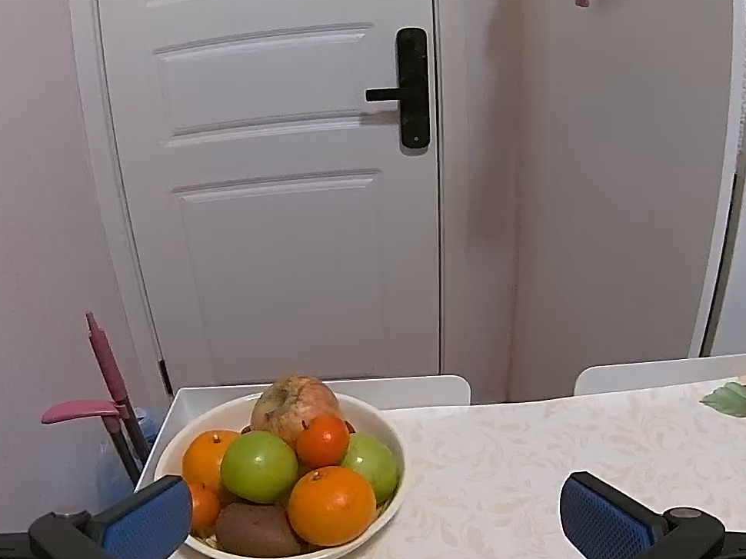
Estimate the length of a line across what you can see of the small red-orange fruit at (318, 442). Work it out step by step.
Actual size ≈ 3.8 cm
Edges: (295, 446), (350, 438)
Apparent size = √((350 - 295)² + (446 - 438)²) = 56 px
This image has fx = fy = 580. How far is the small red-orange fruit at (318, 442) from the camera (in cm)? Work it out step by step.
Depth = focal length · actual size / apparent size = 580 · 3.8 / 56 = 39.4 cm
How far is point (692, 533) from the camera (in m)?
0.085
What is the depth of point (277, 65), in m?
1.136
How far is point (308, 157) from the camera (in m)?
1.246
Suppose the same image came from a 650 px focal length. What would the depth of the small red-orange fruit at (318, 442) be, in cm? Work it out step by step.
Depth = focal length · actual size / apparent size = 650 · 3.8 / 56 = 44.1 cm
